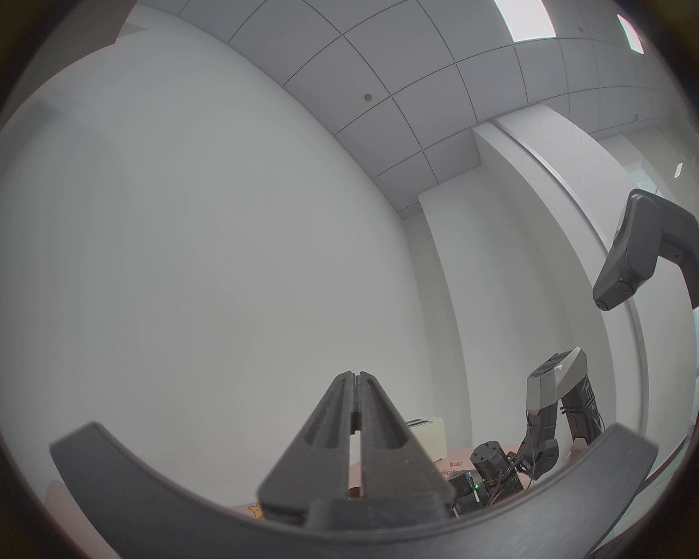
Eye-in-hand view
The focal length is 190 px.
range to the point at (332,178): 112 cm
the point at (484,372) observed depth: 112 cm
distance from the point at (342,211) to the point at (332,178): 25 cm
